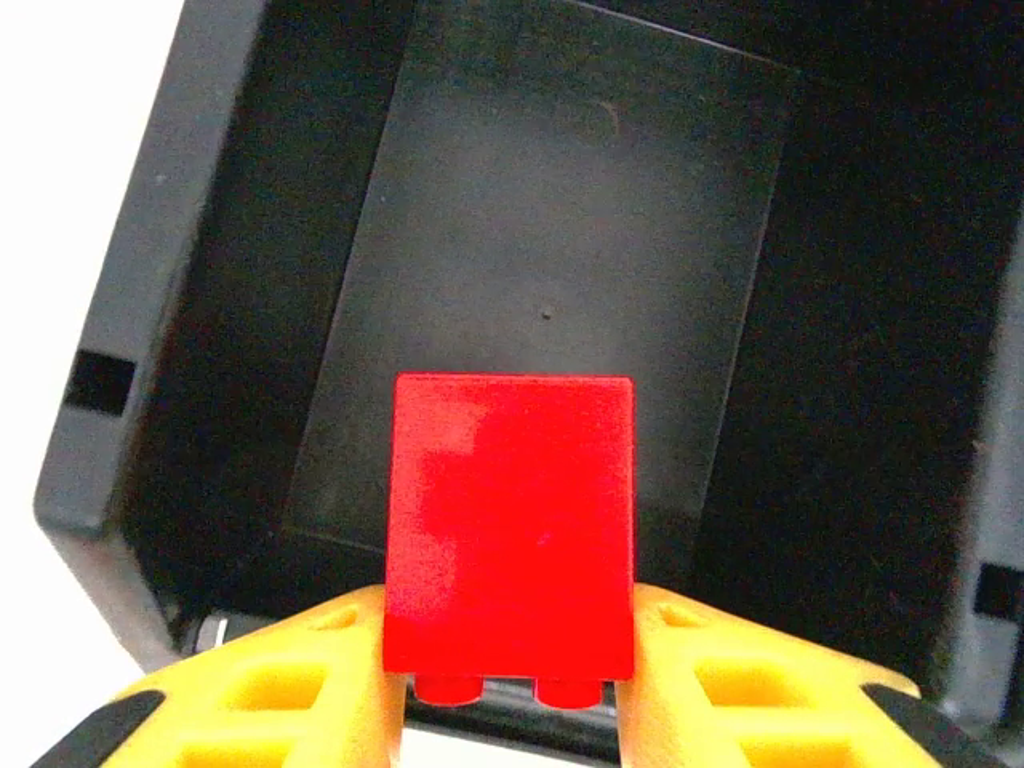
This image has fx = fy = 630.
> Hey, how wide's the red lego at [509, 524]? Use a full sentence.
The real width of the red lego at [509, 524] is roughly 3 centimetres.
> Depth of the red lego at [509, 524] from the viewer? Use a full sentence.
The red lego at [509, 524] sits 8 centimetres from the camera.
